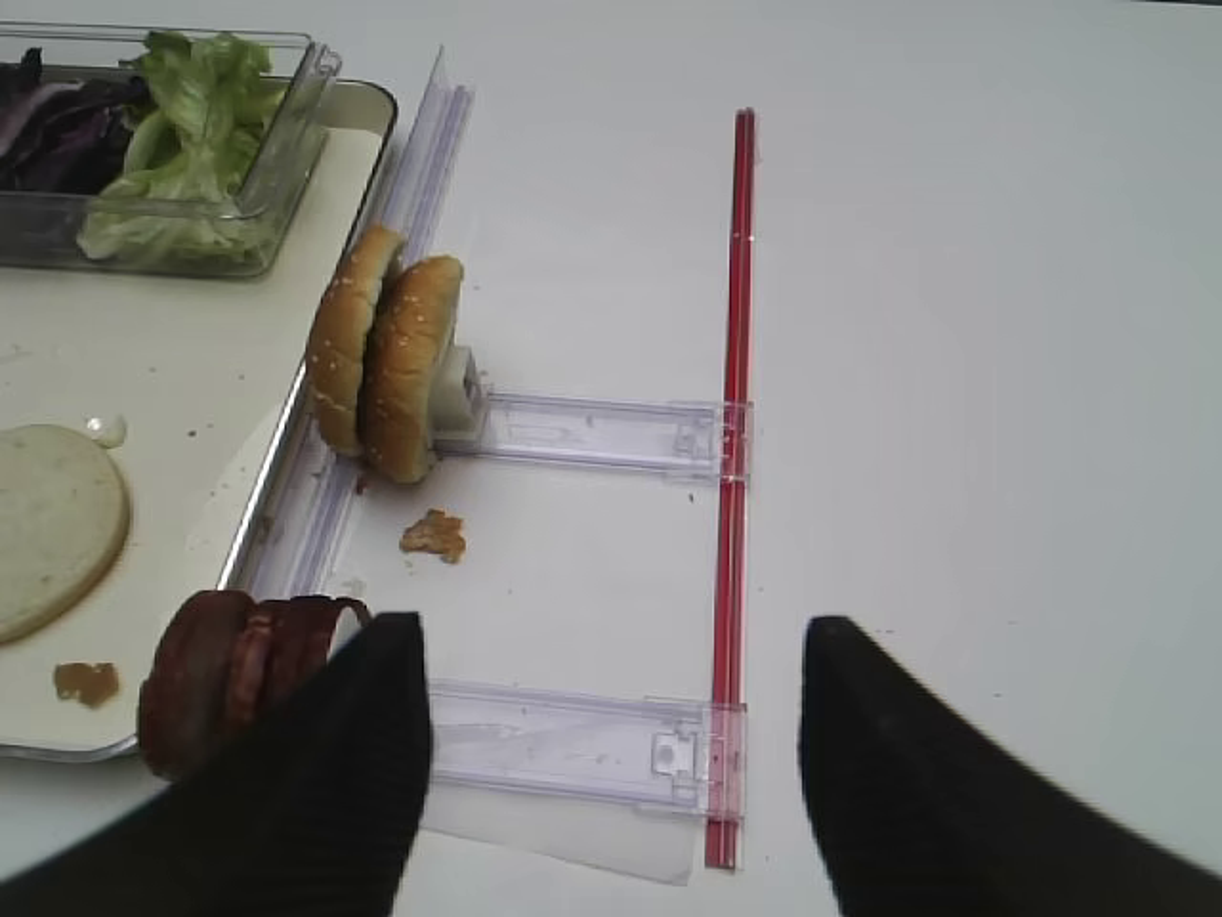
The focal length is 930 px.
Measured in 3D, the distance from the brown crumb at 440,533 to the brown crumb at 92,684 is 13.3 centimetres.
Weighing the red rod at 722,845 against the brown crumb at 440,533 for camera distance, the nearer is the red rod.
